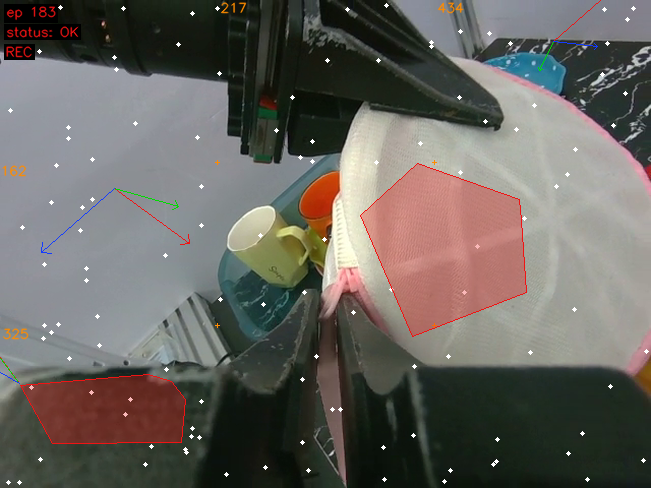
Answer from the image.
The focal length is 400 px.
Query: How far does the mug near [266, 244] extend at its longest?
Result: The actual length of the mug near [266, 244] is close to 12.4 centimeters.
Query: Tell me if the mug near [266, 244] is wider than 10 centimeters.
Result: No.
